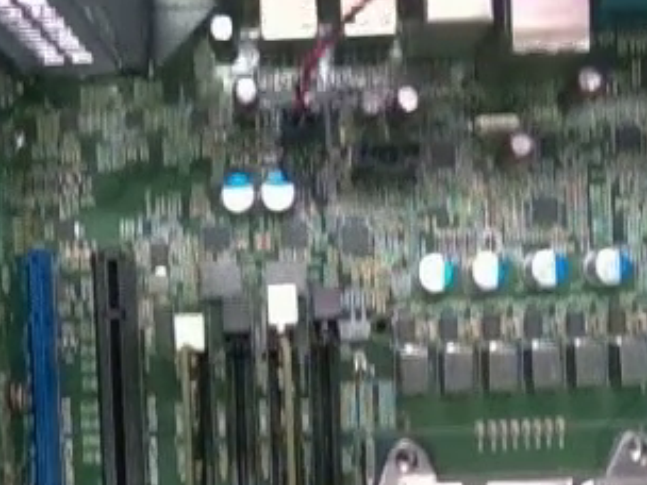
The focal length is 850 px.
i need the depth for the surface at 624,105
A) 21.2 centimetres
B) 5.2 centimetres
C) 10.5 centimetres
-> A
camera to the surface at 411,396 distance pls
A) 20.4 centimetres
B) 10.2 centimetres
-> A
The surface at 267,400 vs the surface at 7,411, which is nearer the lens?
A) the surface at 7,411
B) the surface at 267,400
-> A
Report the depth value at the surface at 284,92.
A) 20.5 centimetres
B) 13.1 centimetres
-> A
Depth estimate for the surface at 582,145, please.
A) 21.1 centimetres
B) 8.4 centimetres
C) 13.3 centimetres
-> A
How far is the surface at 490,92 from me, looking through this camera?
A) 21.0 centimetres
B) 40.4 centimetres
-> A
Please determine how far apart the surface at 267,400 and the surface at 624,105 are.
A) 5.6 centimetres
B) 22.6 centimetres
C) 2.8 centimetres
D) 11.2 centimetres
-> D
